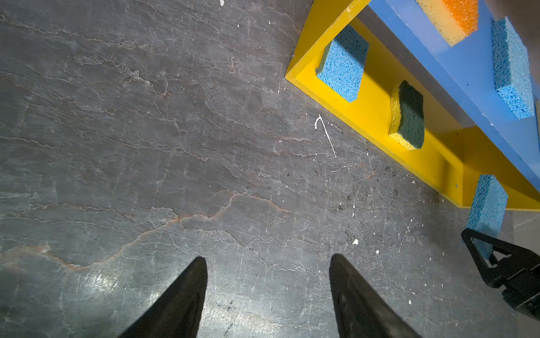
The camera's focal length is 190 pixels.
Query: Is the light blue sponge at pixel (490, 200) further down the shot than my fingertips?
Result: no
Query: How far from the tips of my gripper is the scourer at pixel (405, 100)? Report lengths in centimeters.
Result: 39.6
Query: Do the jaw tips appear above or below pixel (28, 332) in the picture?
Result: above
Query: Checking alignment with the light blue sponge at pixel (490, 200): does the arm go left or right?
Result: right
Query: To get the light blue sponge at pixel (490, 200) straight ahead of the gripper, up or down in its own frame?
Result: down
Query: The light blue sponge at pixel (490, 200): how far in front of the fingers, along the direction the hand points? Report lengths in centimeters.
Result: 18.6
